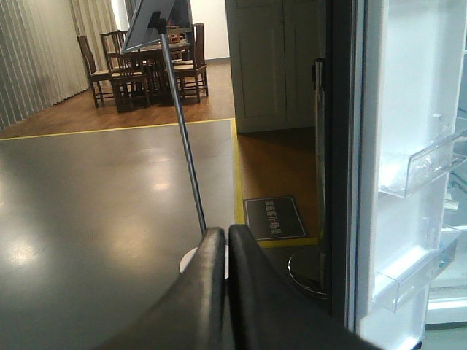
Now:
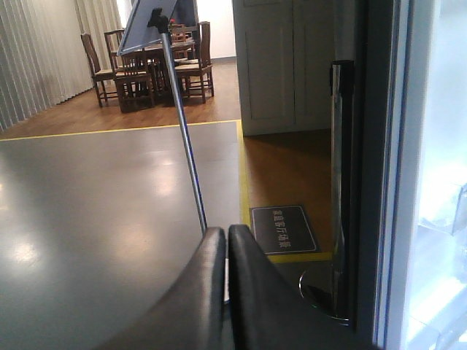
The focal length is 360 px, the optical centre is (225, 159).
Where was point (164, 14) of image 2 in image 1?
[163, 17]
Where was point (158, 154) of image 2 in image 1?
[154, 152]
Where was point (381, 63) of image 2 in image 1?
[344, 55]
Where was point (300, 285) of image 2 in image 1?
[289, 267]
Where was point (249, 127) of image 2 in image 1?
[243, 125]
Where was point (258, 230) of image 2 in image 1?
[251, 219]
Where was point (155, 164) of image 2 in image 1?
[152, 160]
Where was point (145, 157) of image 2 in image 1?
[142, 154]
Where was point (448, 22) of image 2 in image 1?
[400, 22]
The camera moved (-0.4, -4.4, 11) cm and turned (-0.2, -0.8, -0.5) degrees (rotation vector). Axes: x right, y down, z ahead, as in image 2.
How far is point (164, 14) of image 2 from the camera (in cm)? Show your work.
In image 1: (163, 17)
Lens distortion: small
Corrected for the turn = (163, 17) rotated by (0.2, 0.8, 0.5) degrees = (169, 15)
Parallax in x = 169 - 164 = 5 px, too small to triangulate
Depth ≈ 116.2 cm
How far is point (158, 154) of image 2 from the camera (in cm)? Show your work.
In image 1: (154, 152)
Lens distortion: small
Corrected for the turn = (154, 152) rotated by (0.2, 0.8, 0.5) degrees = (159, 150)
Parallax in y = 150 - 154 = -4 px, too small to triangulate
Depth ≈ 311.9 cm
